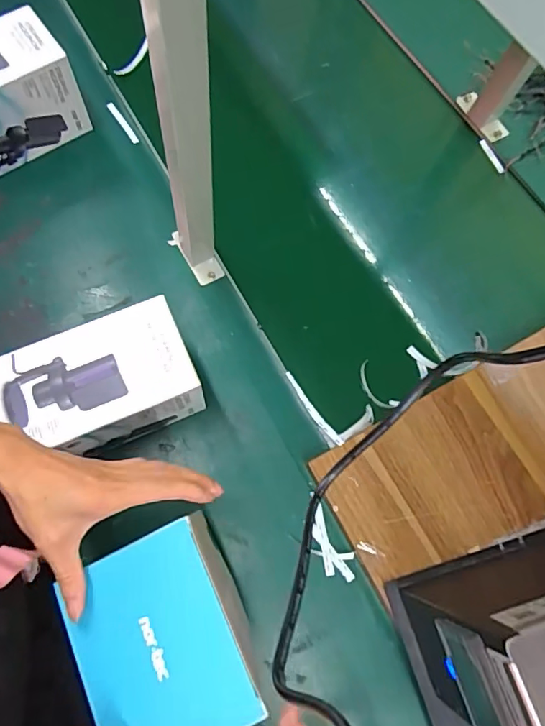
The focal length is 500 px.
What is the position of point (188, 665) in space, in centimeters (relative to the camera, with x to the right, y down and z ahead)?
(-6.6, 22.5, 39.8)

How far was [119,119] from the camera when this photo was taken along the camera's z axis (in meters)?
0.769

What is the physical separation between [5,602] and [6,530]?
0.223 ft

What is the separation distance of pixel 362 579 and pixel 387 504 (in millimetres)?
92

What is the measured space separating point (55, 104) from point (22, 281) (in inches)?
10.36

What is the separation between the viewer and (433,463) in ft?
2.163

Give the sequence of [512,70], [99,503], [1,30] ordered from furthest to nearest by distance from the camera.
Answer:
[512,70]
[1,30]
[99,503]

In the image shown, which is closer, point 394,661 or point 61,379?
point 61,379

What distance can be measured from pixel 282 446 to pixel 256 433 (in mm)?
40

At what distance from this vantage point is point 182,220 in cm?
70.0

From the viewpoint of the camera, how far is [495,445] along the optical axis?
66.4cm

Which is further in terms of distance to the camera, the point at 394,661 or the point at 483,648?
the point at 394,661

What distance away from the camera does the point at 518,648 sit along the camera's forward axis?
335 millimetres

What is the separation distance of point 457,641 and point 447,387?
31.0cm

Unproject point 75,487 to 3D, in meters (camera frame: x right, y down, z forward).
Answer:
(-0.151, 0.092, 0.379)

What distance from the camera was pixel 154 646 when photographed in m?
0.392

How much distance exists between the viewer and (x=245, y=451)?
678 millimetres

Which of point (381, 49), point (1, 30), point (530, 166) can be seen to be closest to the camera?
point (1, 30)

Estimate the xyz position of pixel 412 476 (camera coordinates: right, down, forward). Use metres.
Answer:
(0.171, 0.137, 0.654)

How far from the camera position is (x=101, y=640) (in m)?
0.394

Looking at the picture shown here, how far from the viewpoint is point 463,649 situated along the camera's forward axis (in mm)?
449

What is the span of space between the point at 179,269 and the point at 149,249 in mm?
58
